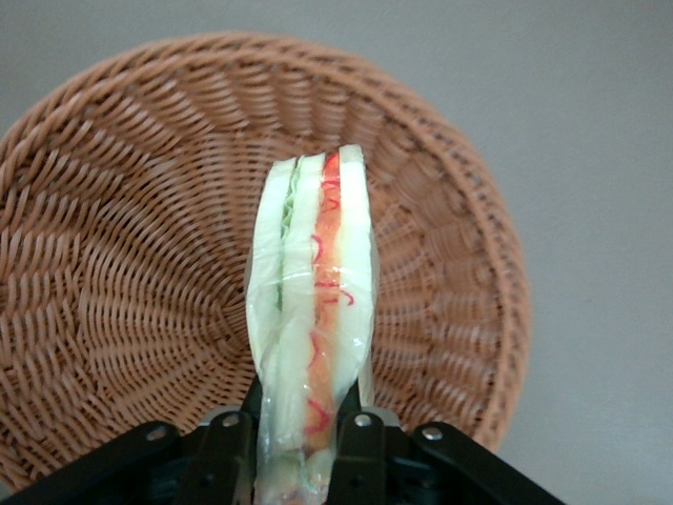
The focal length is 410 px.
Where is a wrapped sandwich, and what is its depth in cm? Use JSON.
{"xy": [312, 316], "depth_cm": 14.0}
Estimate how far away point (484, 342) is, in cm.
22.1
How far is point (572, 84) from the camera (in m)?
0.262
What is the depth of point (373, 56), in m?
0.252
